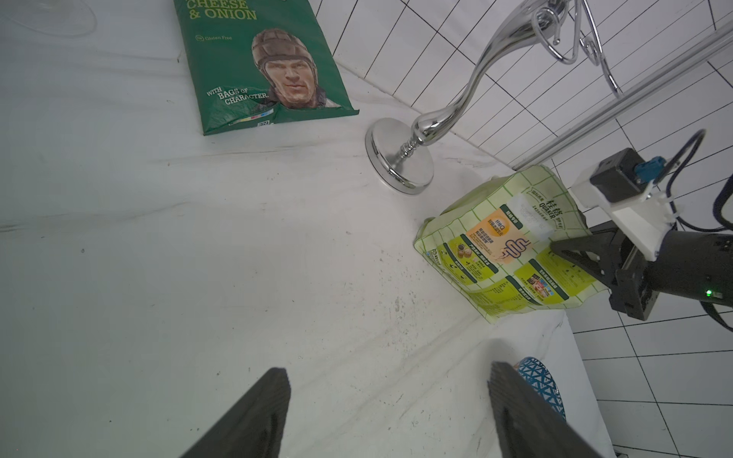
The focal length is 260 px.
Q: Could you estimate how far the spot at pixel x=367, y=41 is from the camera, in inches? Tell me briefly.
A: Looking through the camera, the spot at pixel x=367, y=41 is about 18.6 in away.
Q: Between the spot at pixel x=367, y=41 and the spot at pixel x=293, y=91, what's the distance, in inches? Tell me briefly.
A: Going straight from the spot at pixel x=367, y=41 to the spot at pixel x=293, y=91 covers 10.1 in.
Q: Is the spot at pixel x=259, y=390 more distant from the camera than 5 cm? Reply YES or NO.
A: YES
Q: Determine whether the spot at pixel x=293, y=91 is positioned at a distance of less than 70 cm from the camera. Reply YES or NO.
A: YES
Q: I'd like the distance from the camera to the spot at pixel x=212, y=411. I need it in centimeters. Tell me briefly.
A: The spot at pixel x=212, y=411 appears at a camera distance of 20.9 cm.
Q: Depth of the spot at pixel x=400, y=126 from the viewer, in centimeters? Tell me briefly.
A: The spot at pixel x=400, y=126 is at a depth of 49.9 cm.
